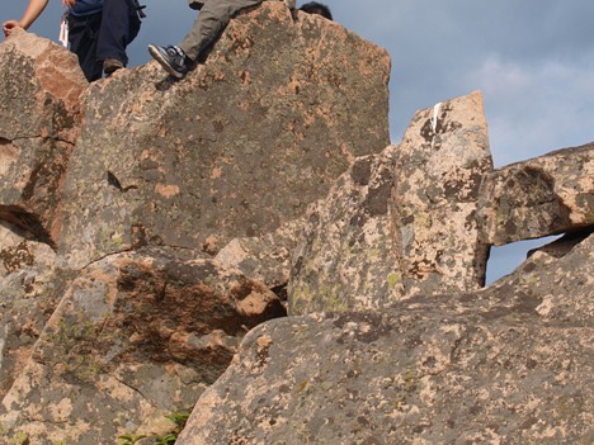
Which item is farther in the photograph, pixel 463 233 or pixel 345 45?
pixel 345 45

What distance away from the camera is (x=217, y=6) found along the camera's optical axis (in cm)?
1070

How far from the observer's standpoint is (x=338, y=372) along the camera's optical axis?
6397mm

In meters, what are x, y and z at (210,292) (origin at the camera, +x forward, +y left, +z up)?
(8.64, 0.56, -0.45)

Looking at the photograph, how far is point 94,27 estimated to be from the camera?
12.7 m

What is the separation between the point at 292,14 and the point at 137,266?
11.1ft

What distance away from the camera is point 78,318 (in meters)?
8.59

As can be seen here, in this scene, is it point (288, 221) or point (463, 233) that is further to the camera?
point (288, 221)

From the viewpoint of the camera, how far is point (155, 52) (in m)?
10.4

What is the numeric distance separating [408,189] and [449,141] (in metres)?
0.44

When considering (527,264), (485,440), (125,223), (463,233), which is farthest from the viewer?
(125,223)

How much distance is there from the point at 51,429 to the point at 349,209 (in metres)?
2.44

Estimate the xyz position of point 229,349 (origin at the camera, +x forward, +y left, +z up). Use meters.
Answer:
(8.72, 0.44, -0.82)

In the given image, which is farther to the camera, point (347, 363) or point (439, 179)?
point (439, 179)

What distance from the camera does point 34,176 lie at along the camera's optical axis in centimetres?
1156

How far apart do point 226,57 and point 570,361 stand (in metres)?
5.42

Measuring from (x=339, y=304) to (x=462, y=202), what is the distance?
1062 mm

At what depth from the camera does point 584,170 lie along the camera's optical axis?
7.56 meters

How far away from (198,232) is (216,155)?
0.64m

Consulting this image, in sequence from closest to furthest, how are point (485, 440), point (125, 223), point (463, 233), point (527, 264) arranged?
point (485, 440), point (527, 264), point (463, 233), point (125, 223)

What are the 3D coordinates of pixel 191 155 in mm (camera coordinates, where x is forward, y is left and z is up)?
(10471, 831, 531)

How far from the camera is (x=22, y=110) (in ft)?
38.7

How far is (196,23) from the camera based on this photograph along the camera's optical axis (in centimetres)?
1058
